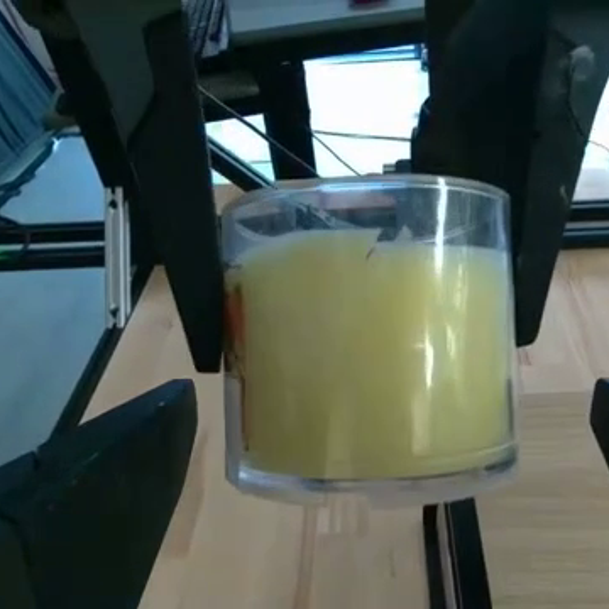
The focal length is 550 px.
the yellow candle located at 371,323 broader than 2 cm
Yes.
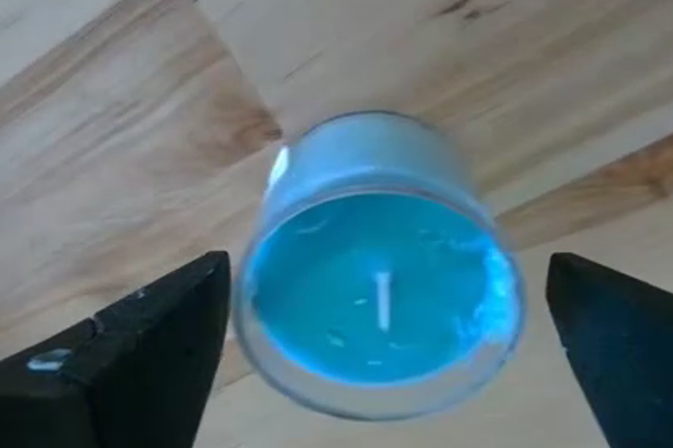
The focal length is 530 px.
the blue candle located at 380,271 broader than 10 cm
No.
